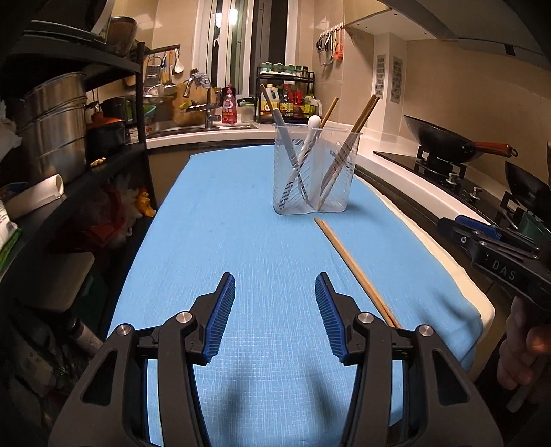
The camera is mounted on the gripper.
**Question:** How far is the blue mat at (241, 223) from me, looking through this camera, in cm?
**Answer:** The blue mat at (241, 223) sits about 34.3 cm away.

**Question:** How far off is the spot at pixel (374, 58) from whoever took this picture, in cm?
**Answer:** I'd estimate 88.3 cm.

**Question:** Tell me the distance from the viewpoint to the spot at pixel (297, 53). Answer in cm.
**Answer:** Estimated at 121.0 cm.

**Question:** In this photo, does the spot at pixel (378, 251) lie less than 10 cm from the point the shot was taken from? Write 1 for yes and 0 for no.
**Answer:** 0

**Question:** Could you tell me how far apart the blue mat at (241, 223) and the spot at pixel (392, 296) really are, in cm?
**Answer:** Roughly 24.9 cm.

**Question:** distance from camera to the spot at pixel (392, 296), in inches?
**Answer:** The camera is 8.5 in from the spot at pixel (392, 296).

